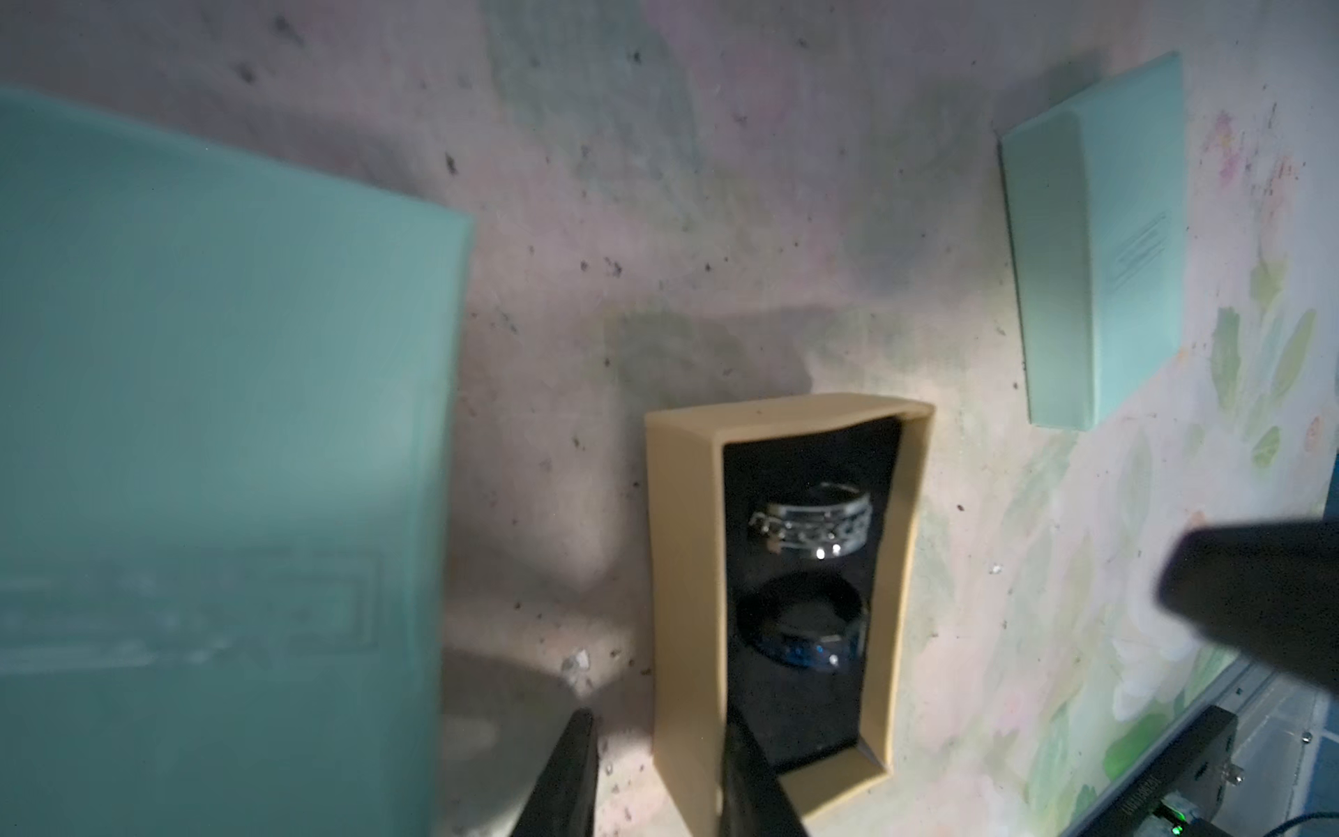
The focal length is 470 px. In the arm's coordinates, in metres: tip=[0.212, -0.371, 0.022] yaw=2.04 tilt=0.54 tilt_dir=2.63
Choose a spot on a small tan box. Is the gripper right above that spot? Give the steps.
Small tan box: pixel (686, 579)
Spot straight below the gripper: (654, 714)
Gap right in the image ≈ 0.003 m
Gap up in the image ≈ 0.030 m
Image right, in the arm's axes = (cos(yaw), sin(yaw)) = (cos(2.04), sin(2.04)) = (-0.452, 0.892)
Image up, in the arm's axes = (-sin(yaw), cos(yaw)) = (-0.892, -0.452)
Move = gap right × image right + gap up × image up = 0.003 × (-0.452, 0.892) + 0.030 × (-0.892, -0.452) = (-0.028, -0.011) m
Target = tip + move = (0.212, -0.371) + (-0.028, -0.011) = (0.184, -0.382) m
Length of the move = √((-0.028)² + (-0.011)²) = 0.030 m
Lined up (within 0.02 m)? 0.030 ≥ 0.02, so no
